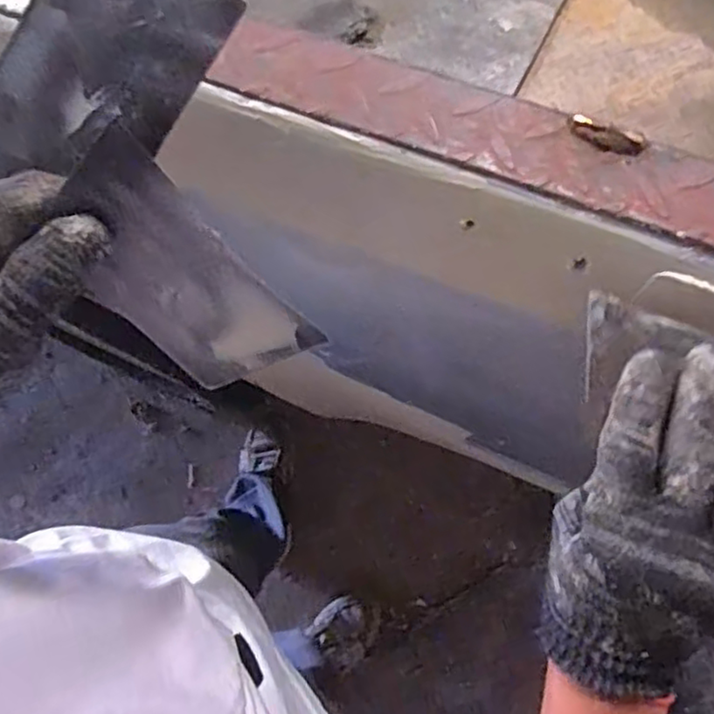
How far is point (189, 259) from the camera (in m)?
0.28
